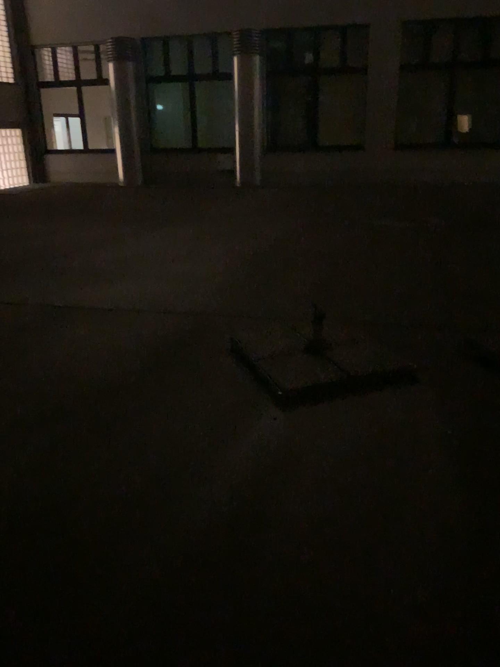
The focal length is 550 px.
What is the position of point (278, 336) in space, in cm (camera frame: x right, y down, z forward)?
(19, 6, 360)

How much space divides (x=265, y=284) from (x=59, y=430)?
263cm

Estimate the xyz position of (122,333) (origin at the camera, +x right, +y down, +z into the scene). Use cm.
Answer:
(-90, 5, 393)

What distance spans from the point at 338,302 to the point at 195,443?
2198mm

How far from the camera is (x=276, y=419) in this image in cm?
280

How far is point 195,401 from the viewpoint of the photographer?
299 centimetres

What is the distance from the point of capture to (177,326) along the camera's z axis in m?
4.05

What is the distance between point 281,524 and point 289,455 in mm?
447

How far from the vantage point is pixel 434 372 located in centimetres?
324

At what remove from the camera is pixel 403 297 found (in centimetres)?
458

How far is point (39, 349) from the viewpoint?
12.2ft

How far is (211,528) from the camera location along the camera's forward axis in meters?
2.07

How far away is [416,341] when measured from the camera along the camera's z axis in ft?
12.1

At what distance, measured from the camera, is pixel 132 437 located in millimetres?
2676

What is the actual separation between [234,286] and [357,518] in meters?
3.07

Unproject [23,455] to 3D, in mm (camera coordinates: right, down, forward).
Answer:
(-1041, 599, 2555)
